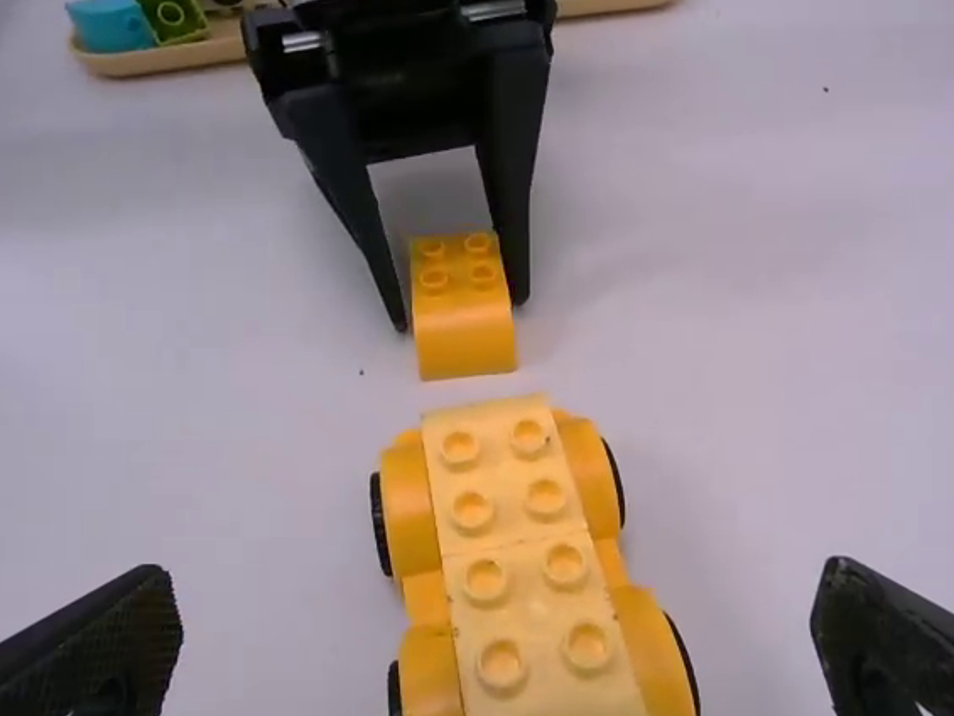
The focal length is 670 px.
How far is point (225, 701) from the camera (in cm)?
15.4
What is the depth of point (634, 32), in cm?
39.3
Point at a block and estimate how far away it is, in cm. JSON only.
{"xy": [461, 306], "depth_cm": 21.1}
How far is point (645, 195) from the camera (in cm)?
28.4
